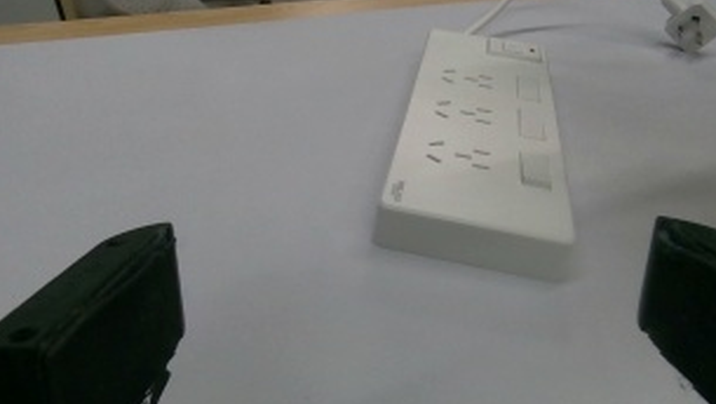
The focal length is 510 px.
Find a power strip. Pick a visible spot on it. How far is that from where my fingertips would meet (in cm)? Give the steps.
Where the fingertips would meet: at (400, 245), depth ≈ 11.4 cm
Power strip: at (475, 203), depth ≈ 23.0 cm
Ahead = object depth − fingertip depth = 23.0 − 11.4 = 11.6 cm
Right of the fingertips ≈ 4.4 cm
Down from the fingertips ≈ -1.1 cm
Distance = √(ahead² + right² + down²) = √(11.6² + 4.4² + (-1.1)²) = 12.5 cm
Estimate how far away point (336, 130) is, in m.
0.312
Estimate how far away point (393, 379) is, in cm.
18.7
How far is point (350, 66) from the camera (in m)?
0.380
